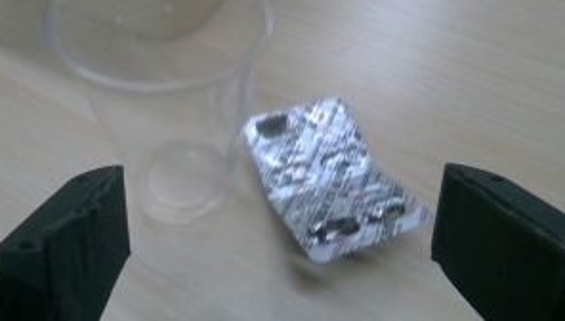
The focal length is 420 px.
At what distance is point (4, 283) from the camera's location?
60 mm

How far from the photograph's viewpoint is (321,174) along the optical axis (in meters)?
0.198

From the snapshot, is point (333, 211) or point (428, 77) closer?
point (333, 211)

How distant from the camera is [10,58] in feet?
0.760

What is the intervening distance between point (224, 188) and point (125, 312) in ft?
0.221

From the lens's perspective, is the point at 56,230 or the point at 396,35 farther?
the point at 396,35

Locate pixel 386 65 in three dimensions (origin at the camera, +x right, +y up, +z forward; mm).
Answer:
(64, 59, 267)

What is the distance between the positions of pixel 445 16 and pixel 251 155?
19.1 centimetres

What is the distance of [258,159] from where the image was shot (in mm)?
195

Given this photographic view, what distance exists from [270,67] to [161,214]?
115mm

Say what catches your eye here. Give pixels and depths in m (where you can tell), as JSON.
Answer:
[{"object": "silver blister pack", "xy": [334, 178], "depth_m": 0.197}, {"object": "cup", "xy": [165, 85]}]

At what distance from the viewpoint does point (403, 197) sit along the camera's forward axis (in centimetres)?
18.9

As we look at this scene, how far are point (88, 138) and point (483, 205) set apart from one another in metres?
0.186

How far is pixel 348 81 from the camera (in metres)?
0.254

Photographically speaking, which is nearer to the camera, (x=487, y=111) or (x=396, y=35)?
(x=487, y=111)

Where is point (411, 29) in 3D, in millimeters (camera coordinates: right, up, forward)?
(87, 90, 293)

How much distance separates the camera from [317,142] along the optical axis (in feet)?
0.670

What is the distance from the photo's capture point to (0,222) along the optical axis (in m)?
0.174
